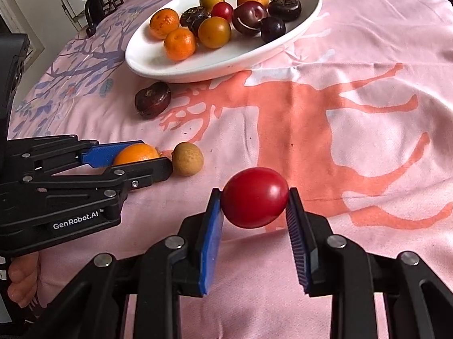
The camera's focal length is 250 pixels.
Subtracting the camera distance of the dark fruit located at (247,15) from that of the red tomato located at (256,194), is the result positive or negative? Negative.
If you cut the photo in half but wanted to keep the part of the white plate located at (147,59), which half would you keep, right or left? Left.
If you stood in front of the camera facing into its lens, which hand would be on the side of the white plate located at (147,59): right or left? Right.
